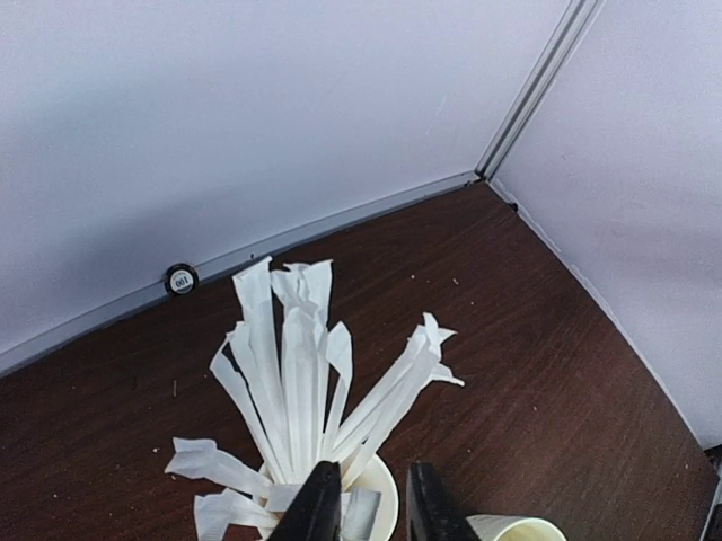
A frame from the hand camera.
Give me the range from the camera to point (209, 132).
0.283 m
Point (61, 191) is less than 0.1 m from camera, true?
no
